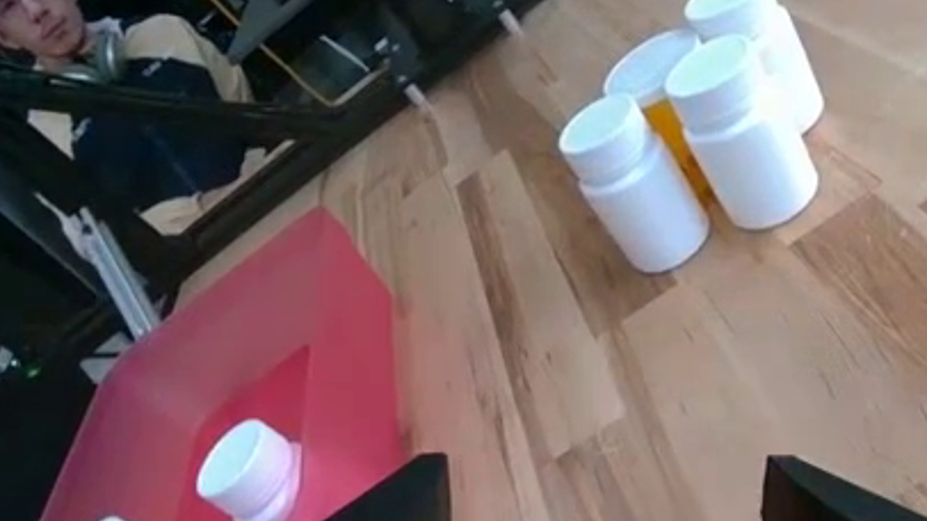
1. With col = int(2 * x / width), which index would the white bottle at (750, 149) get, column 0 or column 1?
Column 1
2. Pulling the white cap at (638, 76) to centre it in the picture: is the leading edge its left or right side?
Left
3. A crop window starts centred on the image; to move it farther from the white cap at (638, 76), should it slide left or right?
Left
